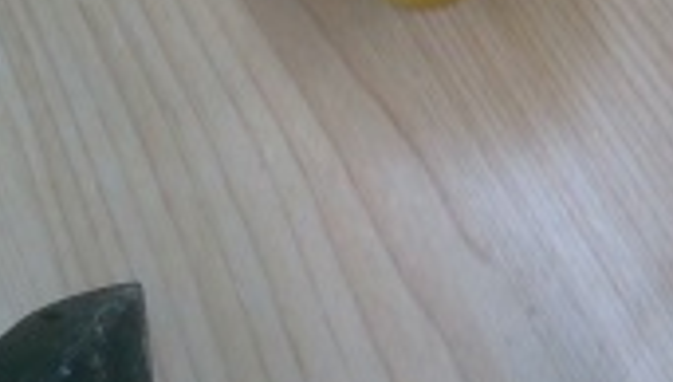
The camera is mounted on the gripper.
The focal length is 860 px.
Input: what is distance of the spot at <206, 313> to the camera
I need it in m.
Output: 0.178
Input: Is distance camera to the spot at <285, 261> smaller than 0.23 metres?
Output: Yep
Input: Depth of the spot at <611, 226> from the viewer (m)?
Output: 0.170
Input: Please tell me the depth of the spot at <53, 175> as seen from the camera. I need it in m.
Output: 0.197
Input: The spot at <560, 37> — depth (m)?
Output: 0.189
